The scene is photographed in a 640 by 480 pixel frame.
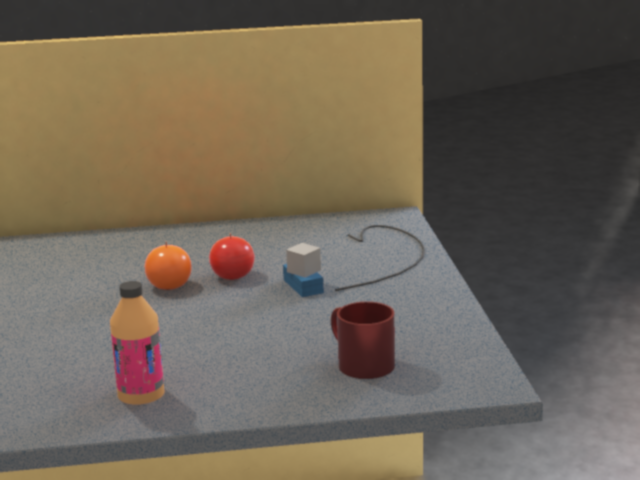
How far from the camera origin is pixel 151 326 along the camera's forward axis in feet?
5.141

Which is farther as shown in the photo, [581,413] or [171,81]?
[581,413]

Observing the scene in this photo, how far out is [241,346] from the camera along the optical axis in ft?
5.749

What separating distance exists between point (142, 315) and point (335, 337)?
11.96 inches

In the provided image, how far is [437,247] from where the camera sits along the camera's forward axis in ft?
6.921

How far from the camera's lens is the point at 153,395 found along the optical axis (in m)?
1.597

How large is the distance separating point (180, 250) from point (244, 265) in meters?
0.110

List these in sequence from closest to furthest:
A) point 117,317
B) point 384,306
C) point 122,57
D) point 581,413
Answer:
point 117,317 → point 384,306 → point 122,57 → point 581,413

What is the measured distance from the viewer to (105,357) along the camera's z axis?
1.733 meters

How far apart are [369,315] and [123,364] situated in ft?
1.181

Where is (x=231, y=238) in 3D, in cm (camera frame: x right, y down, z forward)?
(-15.0, -0.3, 198.5)

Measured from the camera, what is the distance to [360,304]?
168.5cm

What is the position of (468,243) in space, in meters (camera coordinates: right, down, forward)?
(0.488, 0.012, 3.847)

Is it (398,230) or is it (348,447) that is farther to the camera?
(348,447)

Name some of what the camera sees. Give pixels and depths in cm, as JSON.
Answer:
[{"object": "mug", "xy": [365, 341], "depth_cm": 162.0}, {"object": "block", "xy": [304, 283], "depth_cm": 191.0}]

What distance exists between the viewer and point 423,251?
2.081m

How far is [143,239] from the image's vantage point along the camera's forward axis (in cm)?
219.9

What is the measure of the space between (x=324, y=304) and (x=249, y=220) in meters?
0.440
